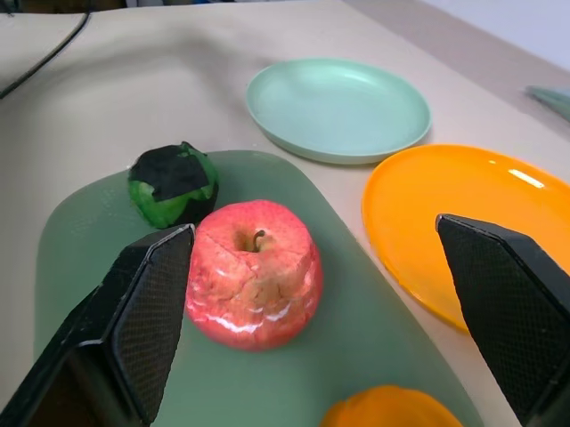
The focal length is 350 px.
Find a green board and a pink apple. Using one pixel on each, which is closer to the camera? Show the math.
Green board: at (299, 380), depth ≈ 19.2 cm
Pink apple: at (254, 291), depth ≈ 16.3 cm
Compare the depths: 16.3 < 19.2
Closer to the camera: pink apple
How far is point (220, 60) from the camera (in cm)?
46.1
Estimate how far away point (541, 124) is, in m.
0.402
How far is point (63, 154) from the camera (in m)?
0.309
